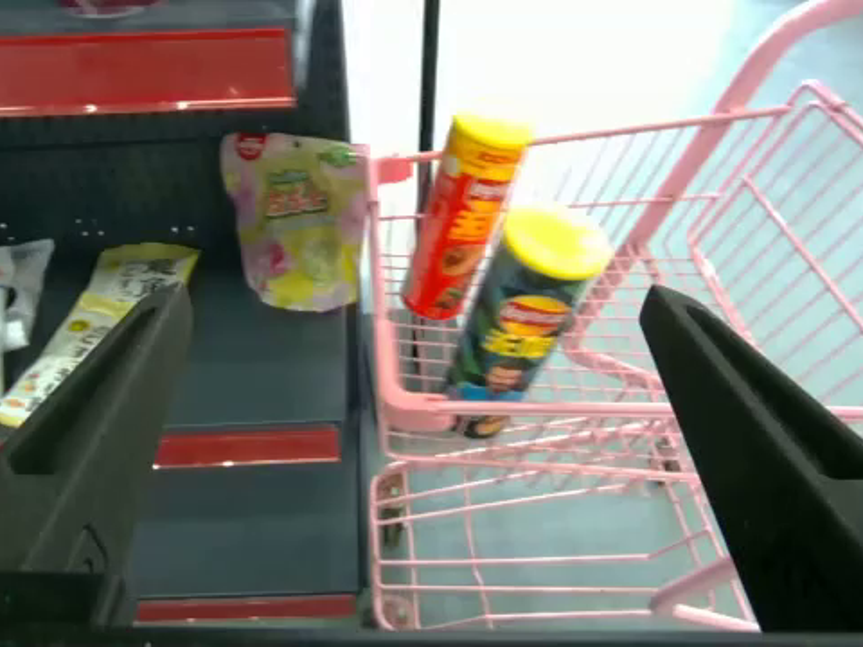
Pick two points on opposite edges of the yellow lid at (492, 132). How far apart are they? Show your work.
Physical size ≈ 5.9 cm
Opposite edges: (454, 125), (530, 139)
Apparent size = √((530 - 454)² + (139 - 125)²) = 77 px
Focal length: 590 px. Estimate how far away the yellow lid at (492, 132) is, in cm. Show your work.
Depth = focal length × physical size / apparent size = 590 × 5.9 / 77 = 45.2 cm
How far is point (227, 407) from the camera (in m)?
0.646
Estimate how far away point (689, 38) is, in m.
2.475
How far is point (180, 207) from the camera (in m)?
0.759
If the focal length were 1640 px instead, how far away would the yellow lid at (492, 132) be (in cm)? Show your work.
Depth = focal length × physical size / apparent size = 1640 × 5.9 / 77 = 125.7 cm
